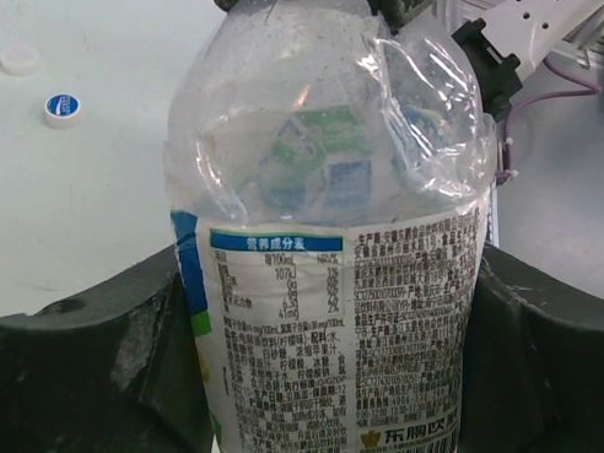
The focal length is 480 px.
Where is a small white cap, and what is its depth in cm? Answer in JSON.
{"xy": [20, 59], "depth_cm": 45.7}
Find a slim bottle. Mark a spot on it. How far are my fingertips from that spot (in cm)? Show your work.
Where the fingertips would meet: at (335, 219), depth ≈ 14.9 cm
Slim bottle: at (330, 145), depth ≈ 8.1 cm
Forward = object depth - fingertip depth = 8.1 - 14.9 = -6.8 cm
Right of the fingertips ≈ 0.0 cm
Down from the fingertips ≈ -2.0 cm
Total distance = √(forward² + right² + down²) = √((-6.8)² + 0.0² + (-2.0)²) = 7.1 cm
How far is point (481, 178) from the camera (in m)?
0.09
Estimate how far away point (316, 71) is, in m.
0.08
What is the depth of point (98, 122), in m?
0.45
